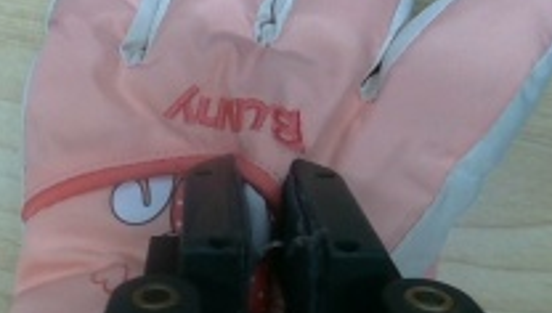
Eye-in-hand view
(1) How far is the pink glove at x=277, y=64 from me, looking through this camera?
(1) 6.3 centimeters (2) 12.6 centimeters (3) 1.6 centimeters (4) 3.1 centimeters
Solution: 2
(2) Using depth, how far is the spot at x=3, y=271 from the spot at x=540, y=14?
(1) 7.1 centimeters (2) 2.1 centimeters (3) 3.9 centimeters (4) 13.2 centimeters
Solution: 4
(3) How much distance separates the camera from the spot at x=203, y=285?
(1) 10.9 centimeters (2) 7.6 centimeters (3) 15.7 centimeters (4) 5.2 centimeters
Solution: 2
